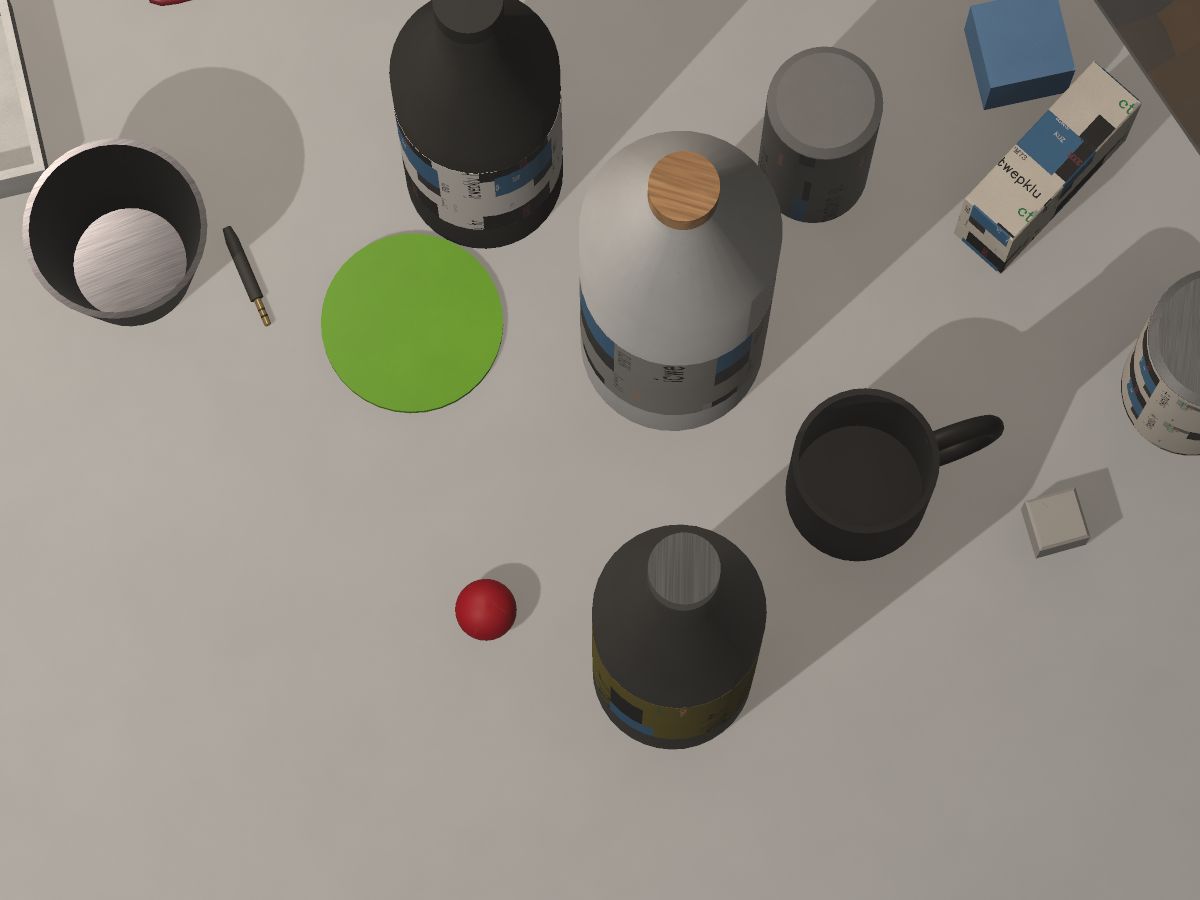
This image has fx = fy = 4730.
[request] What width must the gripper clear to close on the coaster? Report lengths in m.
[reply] Maybe 0.09 meters.
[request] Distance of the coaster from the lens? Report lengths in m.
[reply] The coaster sits about 2.27 meters away.
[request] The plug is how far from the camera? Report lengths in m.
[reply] Roughly 2.27 meters from the viewpoint.
